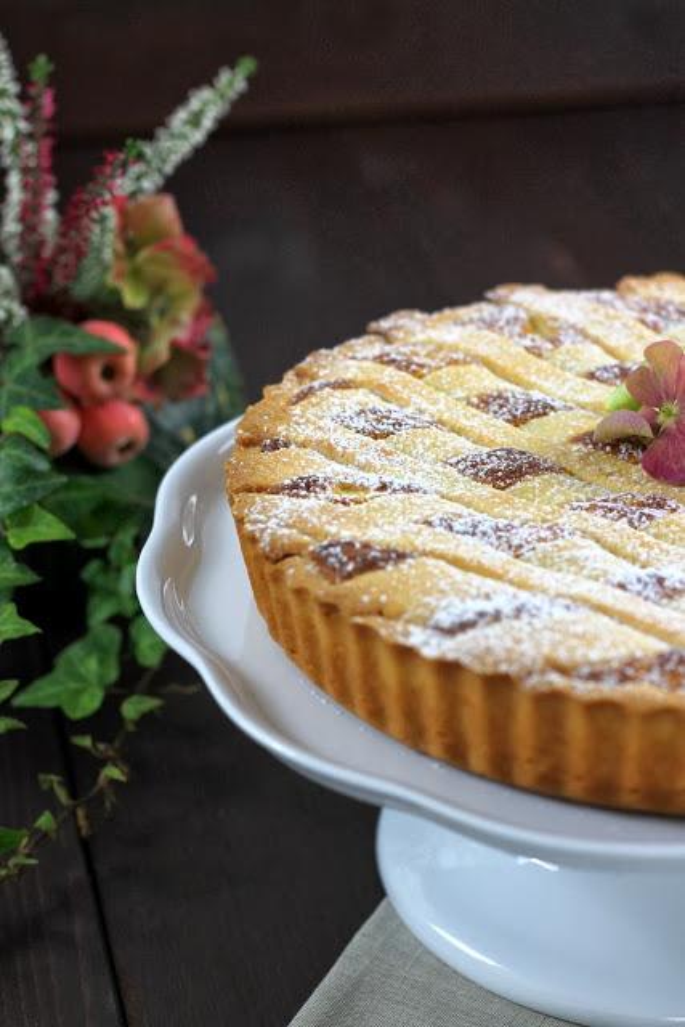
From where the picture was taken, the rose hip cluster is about 88.4 cm away.
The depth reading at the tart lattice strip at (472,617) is 62.3 cm.
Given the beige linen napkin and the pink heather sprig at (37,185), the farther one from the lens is the pink heather sprig.
